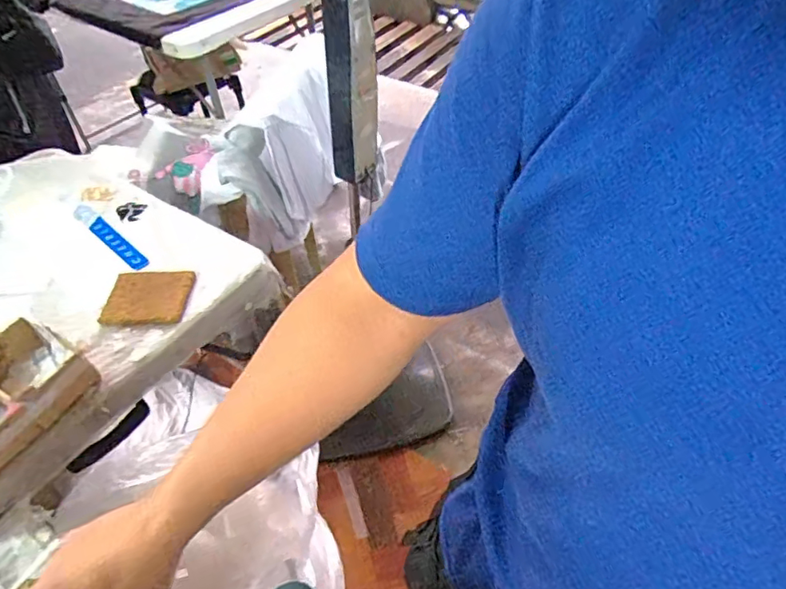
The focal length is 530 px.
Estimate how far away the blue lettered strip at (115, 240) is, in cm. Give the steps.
Edge pixels: (93, 221), (144, 268)
Actual size ≈ 10.9 cm
Size in pixels = √((144 - 93)² + (268 - 221)²) = 69 px
Depth = focal length · actual size / size in pixels = 530 · 10.9 / 69 = 83.7 cm
